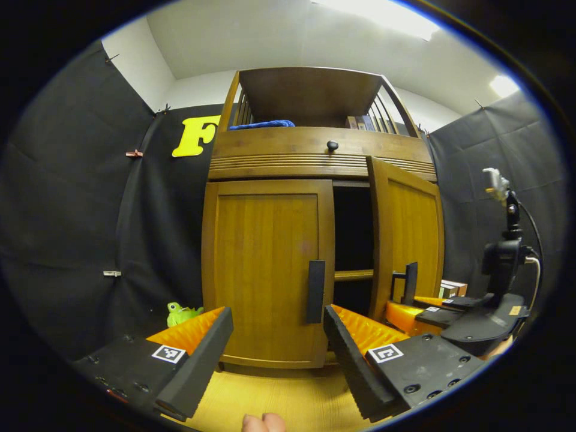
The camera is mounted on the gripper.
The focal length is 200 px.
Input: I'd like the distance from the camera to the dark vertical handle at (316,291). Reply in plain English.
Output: By my estimate, the dark vertical handle at (316,291) is 0.336 m from the camera.
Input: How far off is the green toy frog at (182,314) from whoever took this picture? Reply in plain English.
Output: The z-distance from the camera to the green toy frog at (182,314) is 0.454 m.
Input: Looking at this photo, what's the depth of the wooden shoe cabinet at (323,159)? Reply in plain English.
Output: The wooden shoe cabinet at (323,159) has a depth from the camera of 0.413 m.
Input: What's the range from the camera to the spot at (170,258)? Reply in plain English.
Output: The spot at (170,258) is at a depth of 0.804 m.
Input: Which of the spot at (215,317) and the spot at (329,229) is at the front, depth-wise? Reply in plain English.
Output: Depth-wise, of the spot at (215,317) and the spot at (329,229), the nearer is the spot at (215,317).
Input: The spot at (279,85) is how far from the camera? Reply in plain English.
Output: Relative to the camera, the spot at (279,85) sits at a depth of 0.644 m.
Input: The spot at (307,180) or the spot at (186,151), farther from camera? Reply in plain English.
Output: For the spot at (307,180) versus the spot at (186,151), the deeper object is the spot at (186,151).
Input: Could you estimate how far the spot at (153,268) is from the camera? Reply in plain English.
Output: The range from the camera to the spot at (153,268) is 0.787 m.
